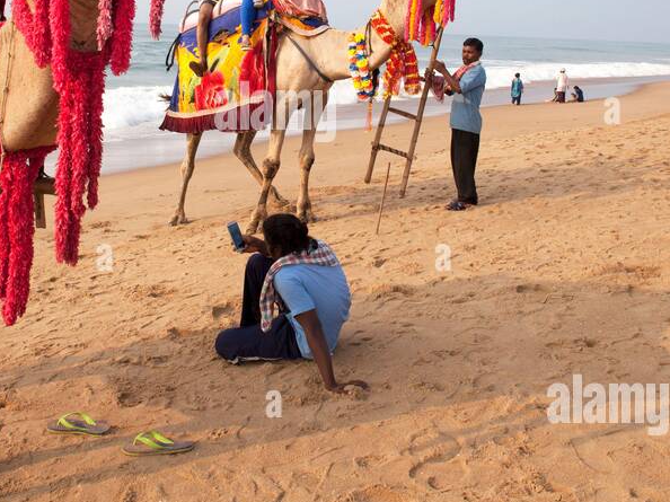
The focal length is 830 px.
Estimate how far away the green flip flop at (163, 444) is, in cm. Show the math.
Opposite edges: (123, 447), (194, 446)
Real size ~ 34.7 cm
Size in pixels = sqrt((194 - 123)**2 + (447 - 446)**2) = 71 px
Distance from the camera = focal length * real size / size in pixels = 830 * 34.7 / 71 = 405.6 cm
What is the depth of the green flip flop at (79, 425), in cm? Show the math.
Opposite edges: (48, 423), (111, 428)
Real size ~ 32.9 cm
Size in pixels = sqrt((111 - 48)**2 + (428 - 423)**2) = 63 px
Distance from the camera = focal length * real size / size in pixels = 830 * 32.9 / 63 = 433.4 cm
